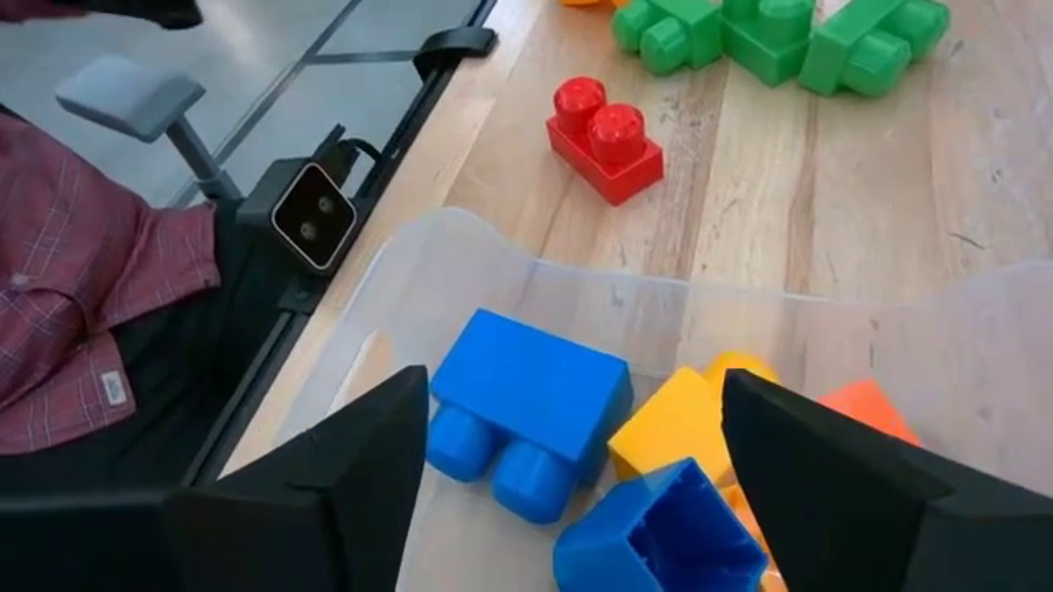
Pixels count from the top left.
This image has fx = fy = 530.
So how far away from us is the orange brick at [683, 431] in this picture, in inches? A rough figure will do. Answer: about 6 inches
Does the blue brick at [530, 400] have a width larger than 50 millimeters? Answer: yes
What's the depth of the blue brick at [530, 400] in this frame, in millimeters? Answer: about 179 millimeters
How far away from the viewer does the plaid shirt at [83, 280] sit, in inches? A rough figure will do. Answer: about 20 inches
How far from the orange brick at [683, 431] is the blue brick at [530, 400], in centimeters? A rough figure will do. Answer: about 5 centimeters
